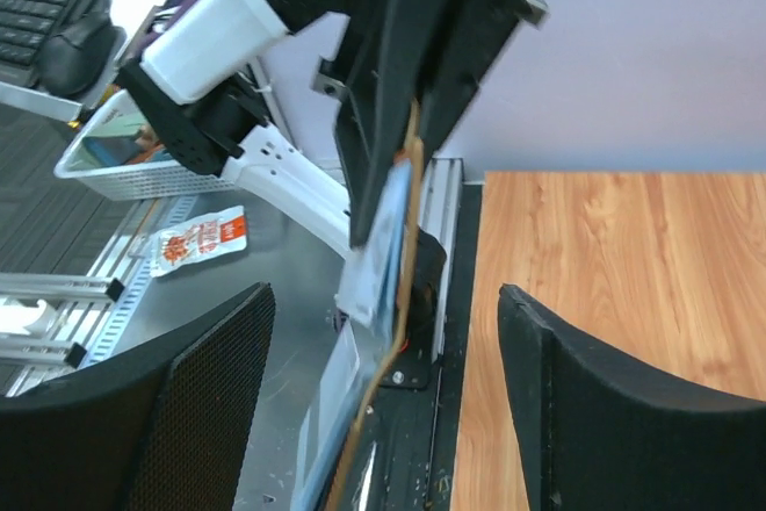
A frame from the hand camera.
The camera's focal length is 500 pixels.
Ignoring left-right and up-down, how far ahead of the fingers along the gripper's axis is the card holder at column 397, row 221 in cm? Leave out the unit. -> 4.0
am I lined up on the card holder at column 397, row 221 to within 3 centimetres -> yes
